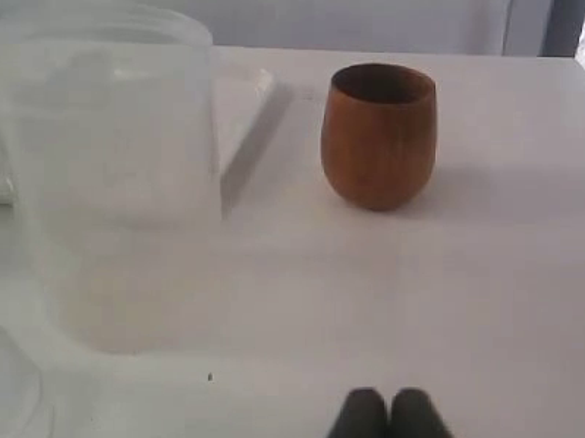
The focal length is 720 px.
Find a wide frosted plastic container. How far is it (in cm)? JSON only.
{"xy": [97, 90], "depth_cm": 29.5}
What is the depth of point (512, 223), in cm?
47.7
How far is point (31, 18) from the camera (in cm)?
32.9
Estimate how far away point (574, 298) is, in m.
0.416
